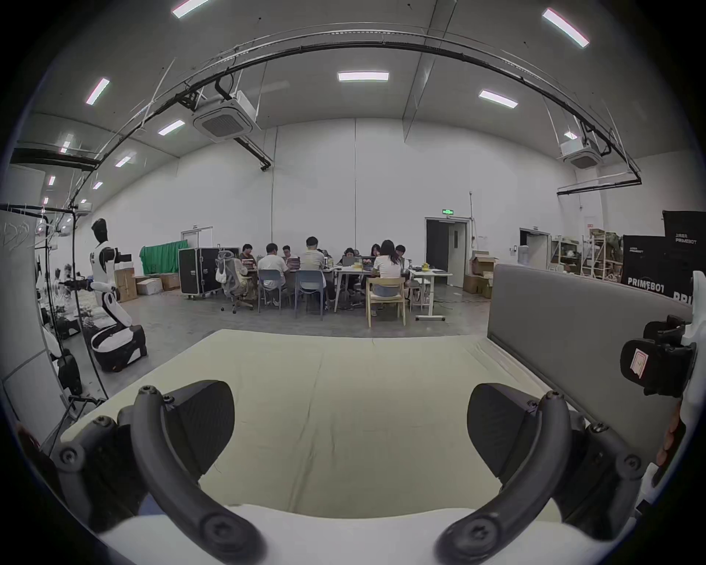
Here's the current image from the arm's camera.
Question: Judging by depth only, is the surface at (504, 331) nearer to the viewer than the surface at (300, 144)? (Y/N)
Answer: Y

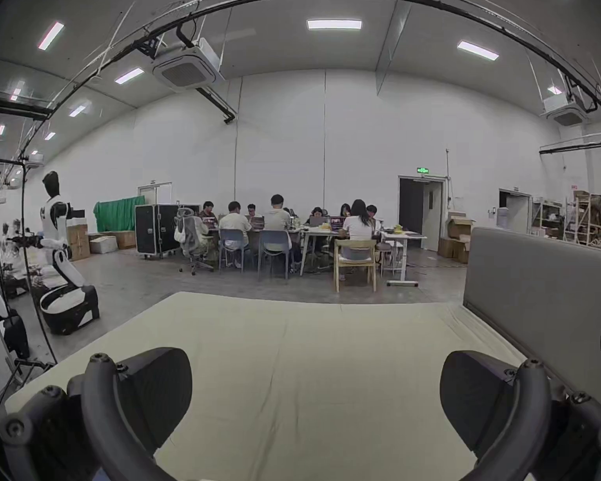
Question: Judging by depth only, is the surface at (251, 363) nearer to the viewer than the surface at (180, 178)? (Y/N)
Answer: Y

